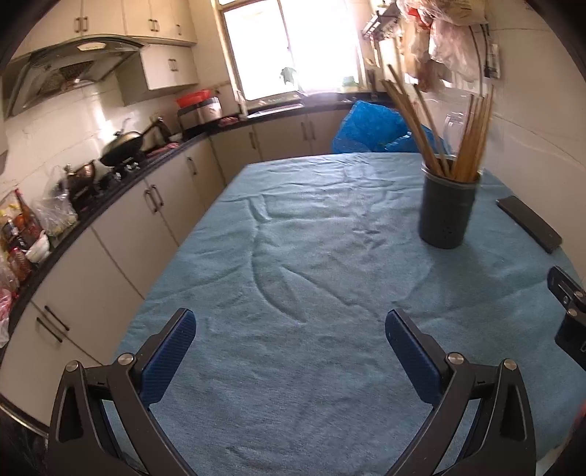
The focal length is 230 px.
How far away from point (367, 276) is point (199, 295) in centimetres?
20.9

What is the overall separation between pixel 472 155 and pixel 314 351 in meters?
0.307

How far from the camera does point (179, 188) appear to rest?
3.878ft

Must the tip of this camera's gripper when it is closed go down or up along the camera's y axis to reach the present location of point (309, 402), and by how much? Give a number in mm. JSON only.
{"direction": "down", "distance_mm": 95}

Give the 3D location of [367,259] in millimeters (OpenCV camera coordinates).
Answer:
(95, 17, 269)

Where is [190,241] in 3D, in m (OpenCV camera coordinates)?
(-0.179, -0.007, 0.372)

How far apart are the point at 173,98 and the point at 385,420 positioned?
8.252 feet

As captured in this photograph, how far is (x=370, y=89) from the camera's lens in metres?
1.489

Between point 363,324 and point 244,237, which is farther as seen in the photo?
point 244,237

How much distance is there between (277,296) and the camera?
250mm

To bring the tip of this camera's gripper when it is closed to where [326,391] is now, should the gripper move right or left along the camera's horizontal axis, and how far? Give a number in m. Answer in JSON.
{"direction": "right", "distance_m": 0.030}

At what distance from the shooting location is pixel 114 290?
0.713 meters

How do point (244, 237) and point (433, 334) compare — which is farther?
point (244, 237)

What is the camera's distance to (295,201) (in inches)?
16.37

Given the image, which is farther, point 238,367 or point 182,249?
point 182,249

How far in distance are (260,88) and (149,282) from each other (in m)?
1.907

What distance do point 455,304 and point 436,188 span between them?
0.134 m

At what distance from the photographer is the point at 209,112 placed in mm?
1360

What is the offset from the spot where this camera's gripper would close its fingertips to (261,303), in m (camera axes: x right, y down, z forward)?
(-0.033, 0.031, 0.115)

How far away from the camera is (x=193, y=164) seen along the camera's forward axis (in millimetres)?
1317

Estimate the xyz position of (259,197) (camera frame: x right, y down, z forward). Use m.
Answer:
(-0.065, -0.099, 0.457)

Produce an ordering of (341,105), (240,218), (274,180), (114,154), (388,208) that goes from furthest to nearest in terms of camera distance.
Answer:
(341,105) > (114,154) > (274,180) > (240,218) > (388,208)

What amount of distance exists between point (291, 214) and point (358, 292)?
0.196m

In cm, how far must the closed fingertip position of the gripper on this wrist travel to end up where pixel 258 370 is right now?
10.0

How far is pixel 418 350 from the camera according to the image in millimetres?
72

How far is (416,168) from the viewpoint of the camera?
45.5 cm

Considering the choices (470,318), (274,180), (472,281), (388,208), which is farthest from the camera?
(274,180)
